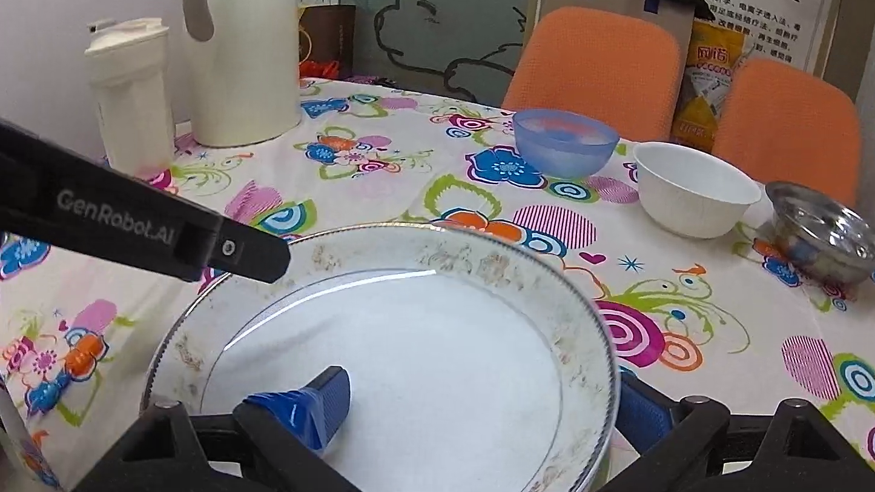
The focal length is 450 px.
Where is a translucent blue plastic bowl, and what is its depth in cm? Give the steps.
Pixel: (565, 145)
Opposite edges: (515, 132), (609, 157)
Apparent size = sqrt((609 - 515)**2 + (157 - 132)**2) = 97 px
Physical size ~ 8.7 cm
Depth = focal length * physical size / apparent size = 450 * 8.7 / 97 = 40.4 cm
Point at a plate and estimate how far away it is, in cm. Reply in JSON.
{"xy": [481, 366], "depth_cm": 16.3}
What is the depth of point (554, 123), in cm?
44.5
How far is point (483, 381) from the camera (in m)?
0.158
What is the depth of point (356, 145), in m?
0.433
